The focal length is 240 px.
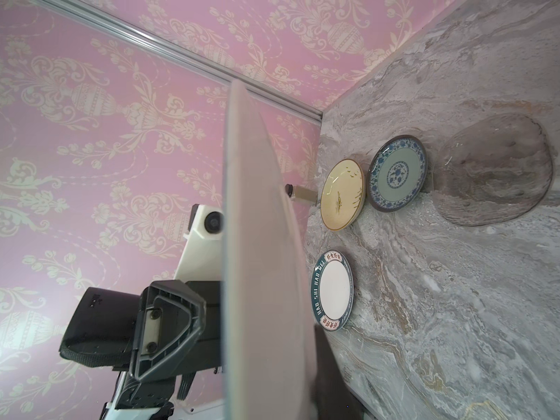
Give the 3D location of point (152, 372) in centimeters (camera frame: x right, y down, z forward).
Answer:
(-8.7, 10.4, 17.1)

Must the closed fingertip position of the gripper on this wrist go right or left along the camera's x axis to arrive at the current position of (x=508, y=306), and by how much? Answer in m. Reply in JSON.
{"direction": "right", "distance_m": 0.274}

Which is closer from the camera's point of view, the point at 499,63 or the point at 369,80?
the point at 499,63

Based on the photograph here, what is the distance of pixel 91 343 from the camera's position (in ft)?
0.773

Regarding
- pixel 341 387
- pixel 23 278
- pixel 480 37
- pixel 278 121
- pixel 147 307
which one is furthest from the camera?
pixel 278 121

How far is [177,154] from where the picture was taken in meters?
0.742

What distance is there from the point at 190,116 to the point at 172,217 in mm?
301

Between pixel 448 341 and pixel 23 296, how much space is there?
2.927 ft

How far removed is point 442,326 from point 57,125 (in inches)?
36.95

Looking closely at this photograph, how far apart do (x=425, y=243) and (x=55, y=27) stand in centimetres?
100.2

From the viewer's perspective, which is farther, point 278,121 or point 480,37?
point 278,121

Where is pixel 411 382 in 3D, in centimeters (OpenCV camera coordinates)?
(21.1, 25.8, 37.0)

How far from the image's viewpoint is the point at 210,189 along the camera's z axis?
77.4 cm

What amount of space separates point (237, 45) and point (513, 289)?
0.785 m

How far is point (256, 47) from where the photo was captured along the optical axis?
2.201ft

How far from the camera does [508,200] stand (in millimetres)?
289

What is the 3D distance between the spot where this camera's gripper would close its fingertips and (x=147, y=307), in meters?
0.147

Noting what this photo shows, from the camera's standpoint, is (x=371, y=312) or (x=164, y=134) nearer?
(x=371, y=312)

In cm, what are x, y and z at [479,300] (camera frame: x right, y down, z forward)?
(26.9, 11.4, 30.1)

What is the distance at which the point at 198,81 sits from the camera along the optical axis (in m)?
0.772

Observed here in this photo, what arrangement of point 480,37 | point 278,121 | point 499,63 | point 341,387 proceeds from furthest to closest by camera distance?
point 278,121 → point 480,37 → point 499,63 → point 341,387

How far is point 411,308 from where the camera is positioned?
0.391 m

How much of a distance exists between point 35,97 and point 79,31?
0.202 meters

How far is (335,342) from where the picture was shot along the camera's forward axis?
55.8 cm

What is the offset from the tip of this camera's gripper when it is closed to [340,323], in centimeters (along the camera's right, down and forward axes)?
(13.3, 19.2, 43.7)

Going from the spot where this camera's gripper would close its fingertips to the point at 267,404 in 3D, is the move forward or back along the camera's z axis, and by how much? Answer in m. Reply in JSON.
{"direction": "back", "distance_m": 0.036}

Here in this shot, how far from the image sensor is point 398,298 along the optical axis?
418 mm
